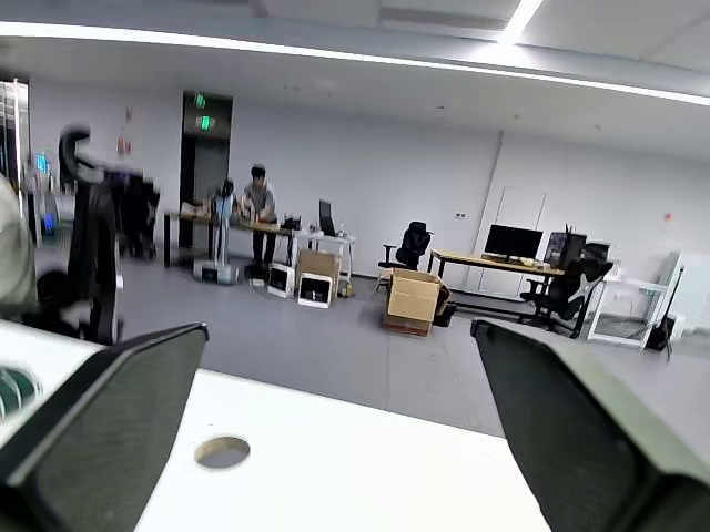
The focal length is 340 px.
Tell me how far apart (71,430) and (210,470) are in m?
0.288

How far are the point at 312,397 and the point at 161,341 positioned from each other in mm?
350

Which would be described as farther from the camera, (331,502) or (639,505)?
(331,502)

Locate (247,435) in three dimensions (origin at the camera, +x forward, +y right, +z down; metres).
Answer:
(0.332, -0.102, 0.141)

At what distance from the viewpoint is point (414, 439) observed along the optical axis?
358 mm

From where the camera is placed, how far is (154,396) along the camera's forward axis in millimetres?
69

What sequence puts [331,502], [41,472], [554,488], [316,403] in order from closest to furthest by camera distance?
1. [41,472]
2. [554,488]
3. [331,502]
4. [316,403]

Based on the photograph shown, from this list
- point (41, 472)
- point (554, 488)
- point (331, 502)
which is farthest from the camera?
point (331, 502)

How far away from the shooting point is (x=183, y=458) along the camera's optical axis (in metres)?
0.303

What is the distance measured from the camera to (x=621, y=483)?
5.0 centimetres

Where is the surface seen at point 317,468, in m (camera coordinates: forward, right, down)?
(0.306, -0.030, 0.160)

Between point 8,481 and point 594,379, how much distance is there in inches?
3.46

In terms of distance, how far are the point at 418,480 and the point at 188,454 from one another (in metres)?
0.212

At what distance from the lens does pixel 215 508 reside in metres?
0.258

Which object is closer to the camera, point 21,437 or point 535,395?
point 21,437

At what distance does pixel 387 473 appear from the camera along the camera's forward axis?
31.1 centimetres

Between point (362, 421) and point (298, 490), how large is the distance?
10.9 cm

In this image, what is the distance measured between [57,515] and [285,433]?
12.57 inches

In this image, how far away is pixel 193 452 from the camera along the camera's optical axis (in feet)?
1.016

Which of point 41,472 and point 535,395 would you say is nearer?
point 41,472

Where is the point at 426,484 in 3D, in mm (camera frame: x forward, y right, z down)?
(306, 68, 175)

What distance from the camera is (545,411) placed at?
0.223ft

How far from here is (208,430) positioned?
1.100ft
